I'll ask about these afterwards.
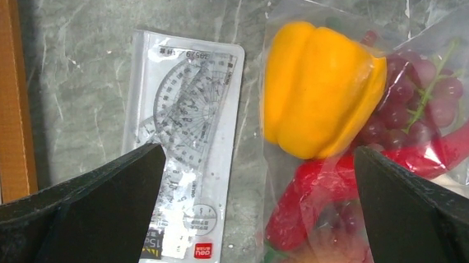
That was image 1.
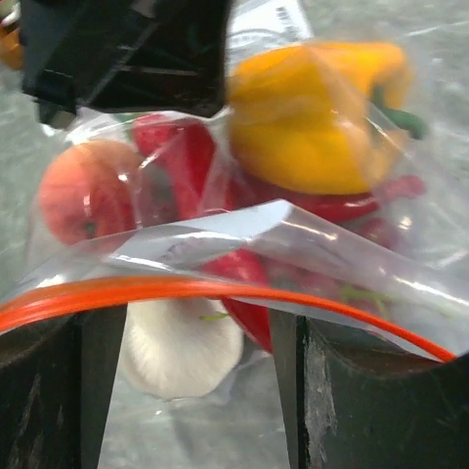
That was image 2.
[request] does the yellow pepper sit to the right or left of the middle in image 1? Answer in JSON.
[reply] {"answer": "right"}
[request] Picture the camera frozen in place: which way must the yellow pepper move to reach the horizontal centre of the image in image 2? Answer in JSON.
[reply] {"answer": "left"}
